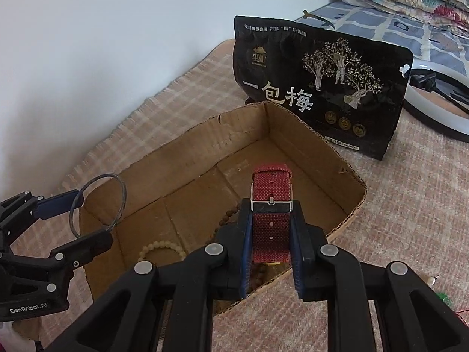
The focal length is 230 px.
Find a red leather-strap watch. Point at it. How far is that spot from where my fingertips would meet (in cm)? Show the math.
Where the fingertips would meet: at (269, 209), depth ≈ 12.9 cm
Red leather-strap watch: at (272, 188), depth ≈ 11.6 cm
Ahead = object depth - fingertip depth = 11.6 - 12.9 = -1.3 cm
Right of the fingertips ≈ 0.2 cm
Down from the fingertips ≈ -1.5 cm
Distance = √(ahead² + right² + down²) = √((-1.3)² + 0.2² + (-1.5)²) = 2.0 cm
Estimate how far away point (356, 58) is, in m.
0.214
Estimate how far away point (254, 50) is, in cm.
29.5
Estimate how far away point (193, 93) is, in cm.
41.9
